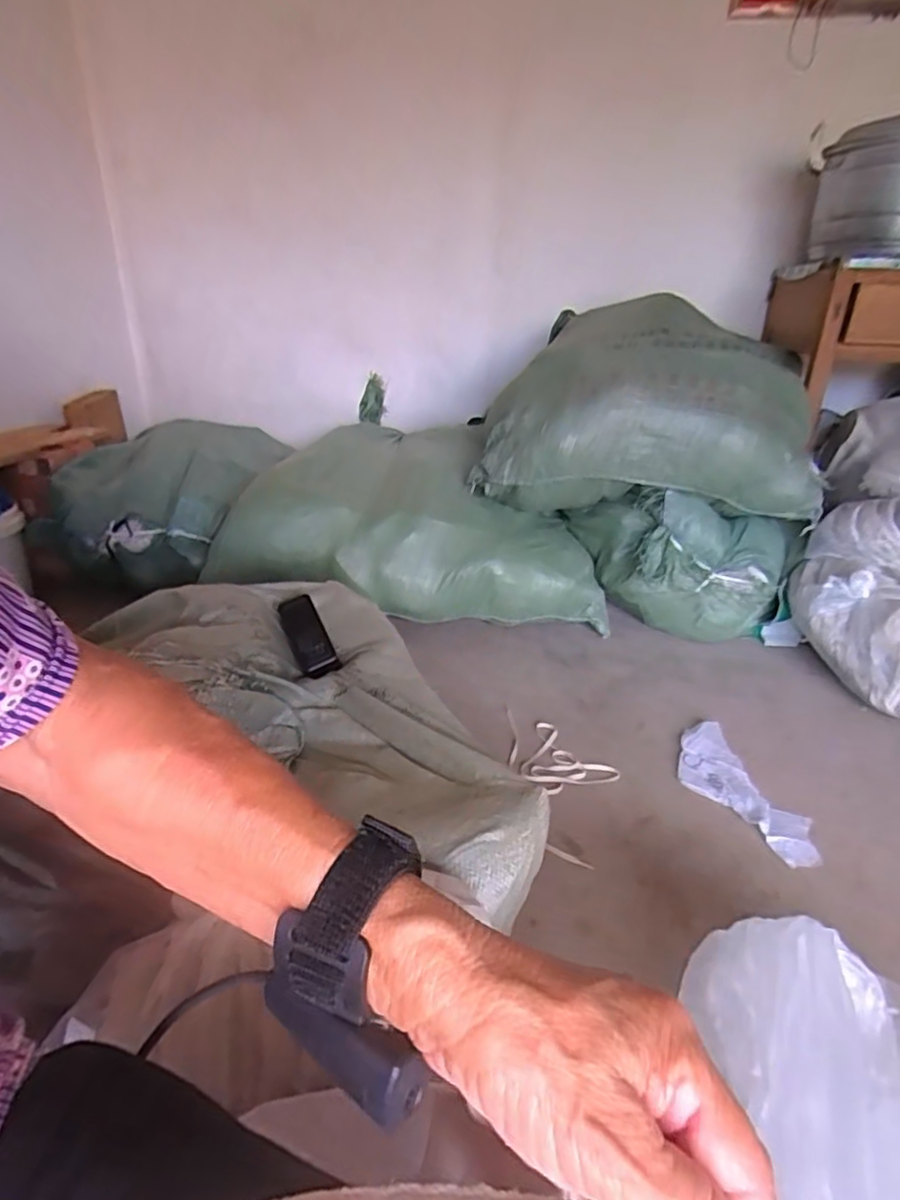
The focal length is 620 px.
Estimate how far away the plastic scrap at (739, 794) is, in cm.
97.2
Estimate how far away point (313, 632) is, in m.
0.921
